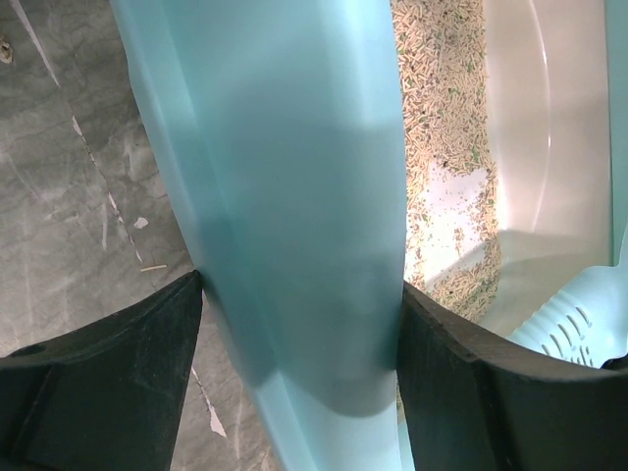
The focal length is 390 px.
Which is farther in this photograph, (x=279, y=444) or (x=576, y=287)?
(x=576, y=287)

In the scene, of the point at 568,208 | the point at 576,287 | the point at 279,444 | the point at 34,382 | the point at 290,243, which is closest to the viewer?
the point at 34,382

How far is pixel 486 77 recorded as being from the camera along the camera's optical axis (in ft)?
1.095

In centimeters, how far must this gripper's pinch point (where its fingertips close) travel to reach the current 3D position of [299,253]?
3.6

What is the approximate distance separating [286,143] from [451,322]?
2.48 inches

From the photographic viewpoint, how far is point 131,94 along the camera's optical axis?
7.85 inches

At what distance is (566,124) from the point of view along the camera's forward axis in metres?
0.308

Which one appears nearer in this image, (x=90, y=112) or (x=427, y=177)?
(x=90, y=112)

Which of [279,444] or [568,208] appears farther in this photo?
[568,208]

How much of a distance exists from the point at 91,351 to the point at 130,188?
0.485 ft

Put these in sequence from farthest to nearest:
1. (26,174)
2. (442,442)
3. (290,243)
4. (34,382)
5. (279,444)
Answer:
(26,174), (279,444), (290,243), (442,442), (34,382)

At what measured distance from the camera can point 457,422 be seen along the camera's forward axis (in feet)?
0.258

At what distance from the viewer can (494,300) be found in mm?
376

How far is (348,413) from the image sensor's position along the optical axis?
13.8 cm

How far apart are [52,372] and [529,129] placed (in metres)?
0.376

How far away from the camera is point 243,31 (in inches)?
3.67

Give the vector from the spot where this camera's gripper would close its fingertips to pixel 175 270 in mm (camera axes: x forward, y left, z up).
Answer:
(74, 74, -1)

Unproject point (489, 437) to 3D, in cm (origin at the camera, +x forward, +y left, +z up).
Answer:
(6.5, -3.0, -3.4)

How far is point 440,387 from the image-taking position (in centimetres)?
9.0

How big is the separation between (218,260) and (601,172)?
305mm

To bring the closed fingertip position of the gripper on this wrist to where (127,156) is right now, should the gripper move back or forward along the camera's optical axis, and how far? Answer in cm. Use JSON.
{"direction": "forward", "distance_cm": 5.3}

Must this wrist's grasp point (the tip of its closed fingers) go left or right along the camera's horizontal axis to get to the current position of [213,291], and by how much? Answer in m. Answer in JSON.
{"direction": "left", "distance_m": 0.030}

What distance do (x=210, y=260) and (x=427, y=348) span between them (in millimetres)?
76

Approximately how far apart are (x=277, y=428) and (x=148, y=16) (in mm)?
151

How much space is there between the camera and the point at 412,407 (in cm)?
11.3

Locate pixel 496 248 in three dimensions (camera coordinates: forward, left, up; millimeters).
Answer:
(374, -180, -11)

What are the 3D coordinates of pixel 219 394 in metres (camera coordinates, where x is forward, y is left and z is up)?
(0.247, 0.060, -0.102)
